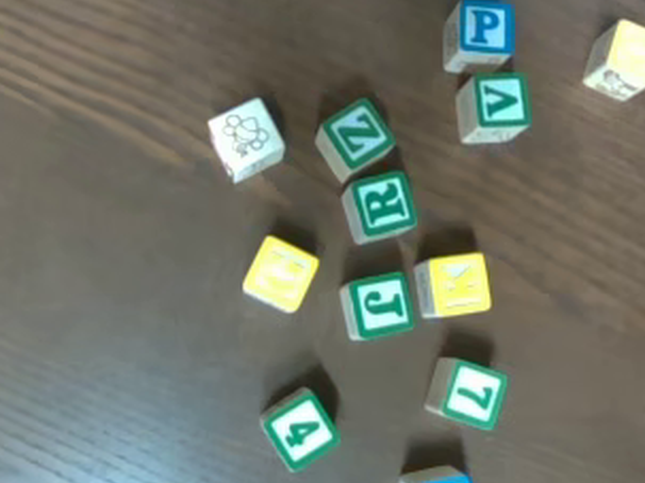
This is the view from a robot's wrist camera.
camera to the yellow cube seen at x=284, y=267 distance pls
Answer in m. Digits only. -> 0.351
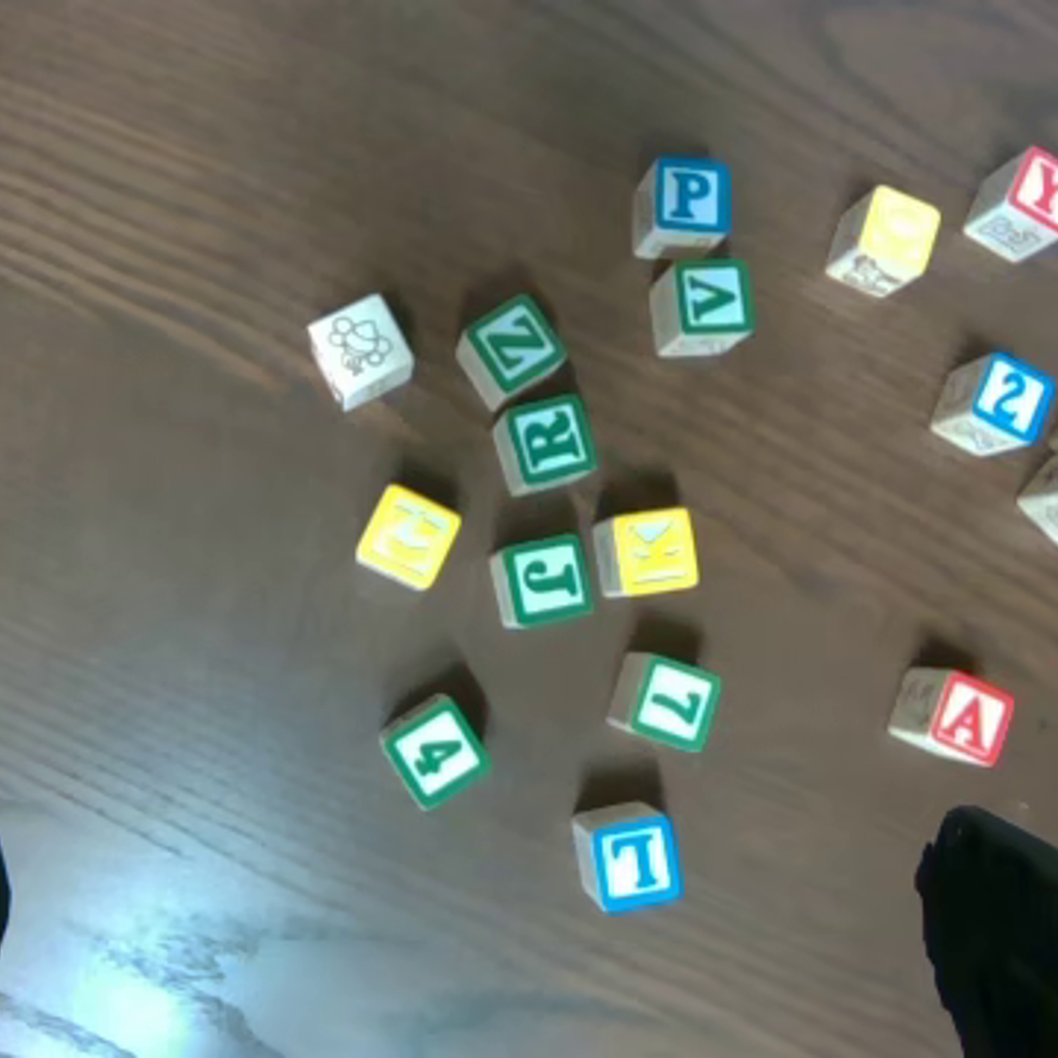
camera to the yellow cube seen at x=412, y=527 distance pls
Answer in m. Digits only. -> 0.351
